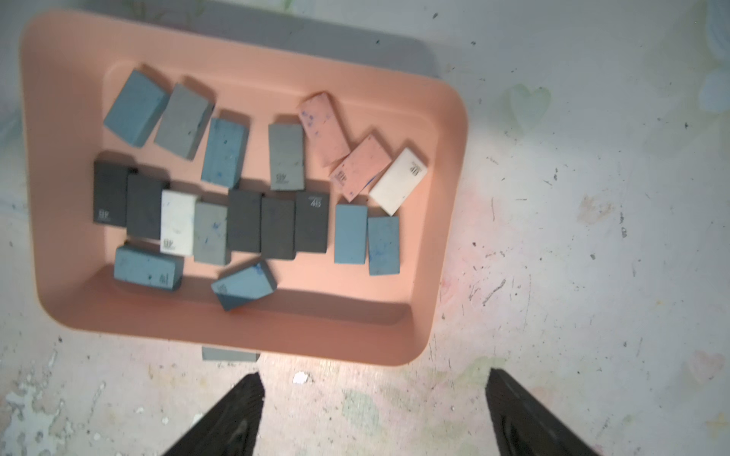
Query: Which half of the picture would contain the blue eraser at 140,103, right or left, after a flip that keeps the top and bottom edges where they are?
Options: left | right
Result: right
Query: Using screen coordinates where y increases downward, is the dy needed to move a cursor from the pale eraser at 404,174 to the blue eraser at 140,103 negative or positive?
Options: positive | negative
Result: negative
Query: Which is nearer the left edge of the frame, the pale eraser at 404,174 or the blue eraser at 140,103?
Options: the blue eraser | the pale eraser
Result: the blue eraser
